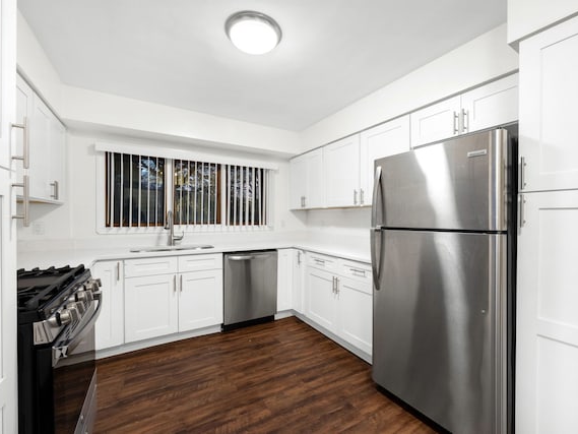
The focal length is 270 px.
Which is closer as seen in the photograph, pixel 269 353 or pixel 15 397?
pixel 15 397

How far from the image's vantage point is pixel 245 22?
1.66m

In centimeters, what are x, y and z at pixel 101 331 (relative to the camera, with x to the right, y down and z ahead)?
(-166, 102, 245)

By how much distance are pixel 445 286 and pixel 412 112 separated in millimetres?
1464

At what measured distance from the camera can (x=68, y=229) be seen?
2817mm

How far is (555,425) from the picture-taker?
1.21 meters

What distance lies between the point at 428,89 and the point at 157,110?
8.57ft

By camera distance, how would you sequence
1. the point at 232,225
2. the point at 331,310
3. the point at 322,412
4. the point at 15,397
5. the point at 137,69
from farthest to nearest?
the point at 232,225
the point at 331,310
the point at 137,69
the point at 322,412
the point at 15,397

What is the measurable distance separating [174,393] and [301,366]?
997 mm

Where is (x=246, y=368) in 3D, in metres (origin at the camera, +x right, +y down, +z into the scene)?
(-0.36, 1.28, 2.30)

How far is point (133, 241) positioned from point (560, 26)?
3721mm

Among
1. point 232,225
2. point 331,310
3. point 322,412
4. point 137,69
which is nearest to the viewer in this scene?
point 322,412

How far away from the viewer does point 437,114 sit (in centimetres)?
206

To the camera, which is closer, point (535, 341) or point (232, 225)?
point (535, 341)

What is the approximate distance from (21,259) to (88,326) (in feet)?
5.23

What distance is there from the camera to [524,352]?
1300 mm

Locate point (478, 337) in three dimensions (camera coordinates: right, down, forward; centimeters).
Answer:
(99, 63, 139)

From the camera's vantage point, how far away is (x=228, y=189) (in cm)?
366

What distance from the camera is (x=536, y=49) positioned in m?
1.28

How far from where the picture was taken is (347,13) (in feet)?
5.36

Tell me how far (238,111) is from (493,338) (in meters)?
3.00

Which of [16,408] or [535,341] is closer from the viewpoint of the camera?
[16,408]

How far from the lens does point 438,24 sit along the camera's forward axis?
5.57ft
